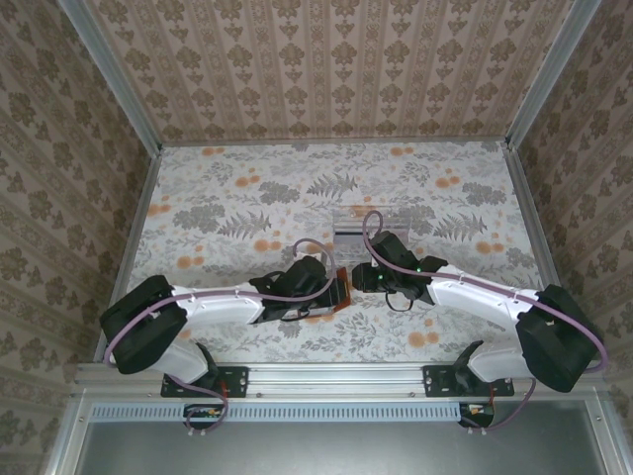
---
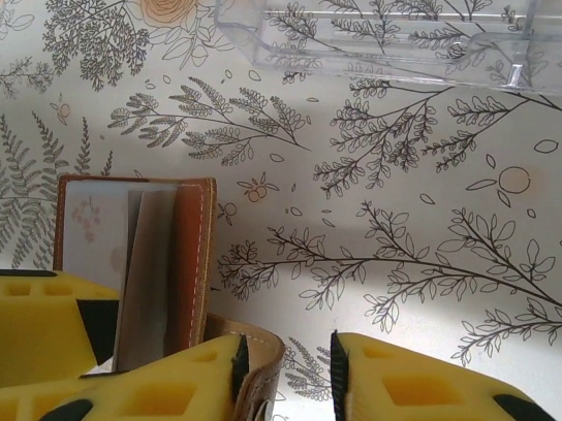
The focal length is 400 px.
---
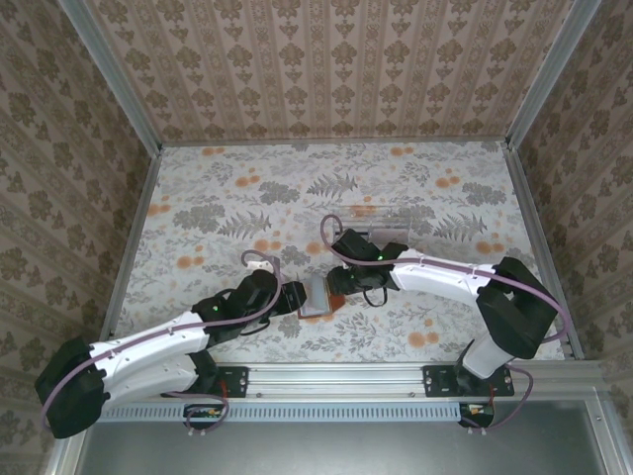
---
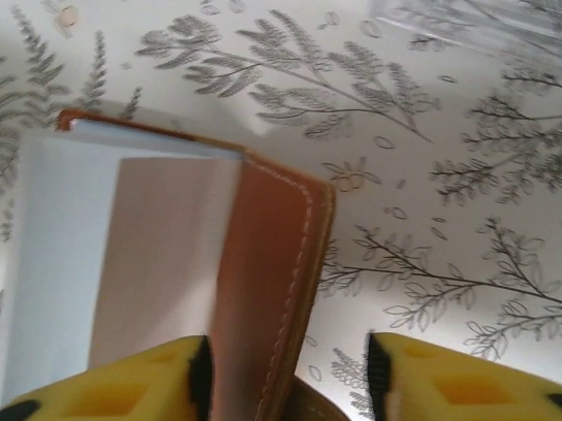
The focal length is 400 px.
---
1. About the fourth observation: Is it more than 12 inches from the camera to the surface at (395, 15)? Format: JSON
{"estimate": false}
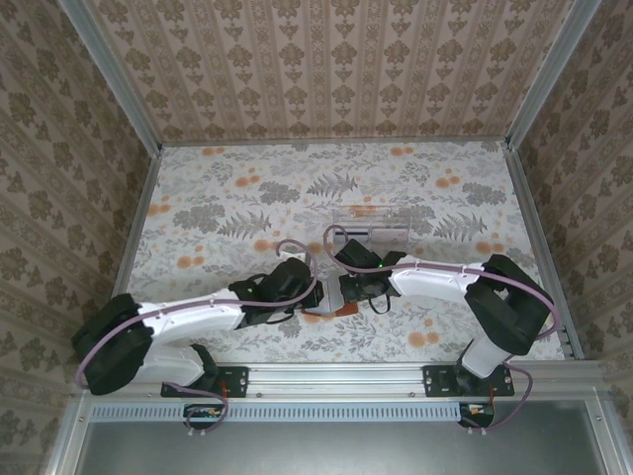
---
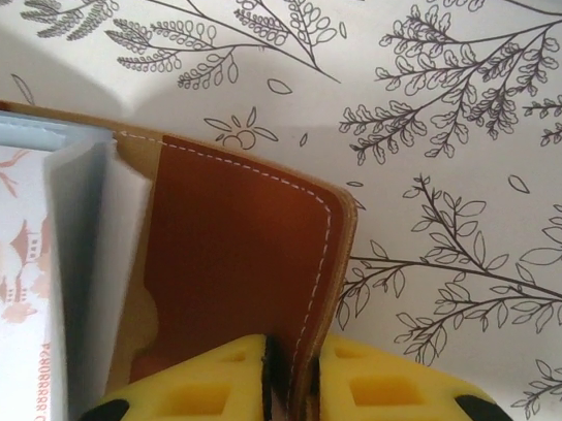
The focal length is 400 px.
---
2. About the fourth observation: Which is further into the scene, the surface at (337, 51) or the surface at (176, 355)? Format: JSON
{"estimate": "surface at (337, 51)"}
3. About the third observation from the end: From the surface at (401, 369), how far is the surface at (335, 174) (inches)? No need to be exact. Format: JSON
{"estimate_in": 3}
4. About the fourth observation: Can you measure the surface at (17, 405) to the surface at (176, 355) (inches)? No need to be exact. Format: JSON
{"estimate_in": 1}
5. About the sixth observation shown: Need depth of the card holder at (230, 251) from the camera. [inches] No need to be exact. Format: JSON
{"estimate_in": 4}
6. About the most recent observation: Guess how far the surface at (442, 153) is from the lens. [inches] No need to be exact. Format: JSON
{"estimate_in": 4}
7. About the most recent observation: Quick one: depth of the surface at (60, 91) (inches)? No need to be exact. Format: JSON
{"estimate_in": 4}
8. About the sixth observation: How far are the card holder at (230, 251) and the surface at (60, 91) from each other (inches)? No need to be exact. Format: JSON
{"estimate_in": 3}
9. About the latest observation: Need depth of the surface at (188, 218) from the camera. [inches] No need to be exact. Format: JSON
{"estimate_in": 4}
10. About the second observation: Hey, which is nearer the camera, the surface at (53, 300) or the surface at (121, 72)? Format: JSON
{"estimate": "surface at (53, 300)"}
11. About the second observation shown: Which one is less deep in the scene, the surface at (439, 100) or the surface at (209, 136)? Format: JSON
{"estimate": "surface at (439, 100)"}
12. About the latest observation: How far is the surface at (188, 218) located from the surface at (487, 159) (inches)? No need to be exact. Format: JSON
{"estimate_in": 3}
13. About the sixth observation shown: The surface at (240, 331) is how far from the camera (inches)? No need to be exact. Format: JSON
{"estimate_in": 4}
